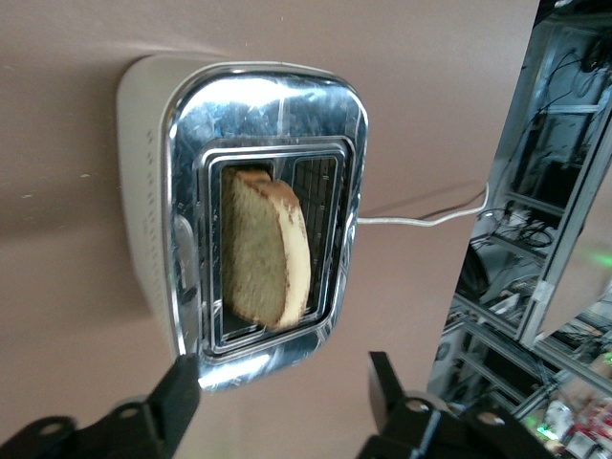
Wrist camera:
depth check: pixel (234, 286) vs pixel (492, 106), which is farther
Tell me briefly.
Pixel (492, 106) is the more distant one.
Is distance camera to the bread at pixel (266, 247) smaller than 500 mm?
yes
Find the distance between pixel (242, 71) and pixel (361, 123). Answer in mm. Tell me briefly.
About 97 mm, straight-line.
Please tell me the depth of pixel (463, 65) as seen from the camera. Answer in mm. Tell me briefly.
I'd say 562 mm.
